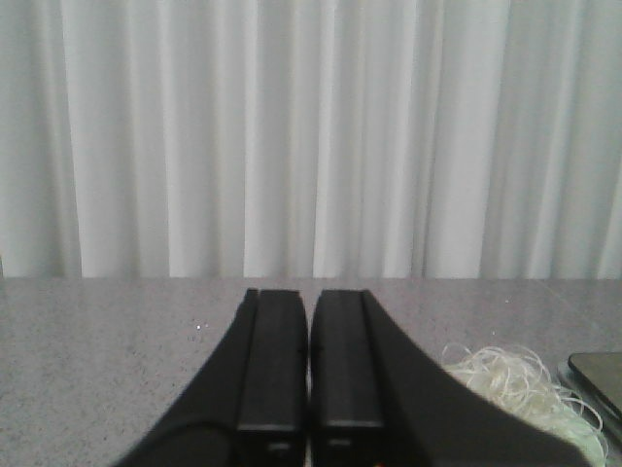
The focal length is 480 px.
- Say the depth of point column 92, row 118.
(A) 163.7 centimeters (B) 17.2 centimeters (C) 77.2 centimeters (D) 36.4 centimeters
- (C) 77.2 centimeters
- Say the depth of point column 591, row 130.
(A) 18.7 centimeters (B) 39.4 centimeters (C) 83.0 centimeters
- (C) 83.0 centimeters
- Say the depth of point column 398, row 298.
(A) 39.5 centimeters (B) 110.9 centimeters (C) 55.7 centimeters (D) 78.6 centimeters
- (D) 78.6 centimeters
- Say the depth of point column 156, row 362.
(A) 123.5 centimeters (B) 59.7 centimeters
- (B) 59.7 centimeters
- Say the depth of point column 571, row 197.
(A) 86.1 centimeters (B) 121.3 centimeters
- (A) 86.1 centimeters
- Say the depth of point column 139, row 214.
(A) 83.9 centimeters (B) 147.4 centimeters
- (A) 83.9 centimeters
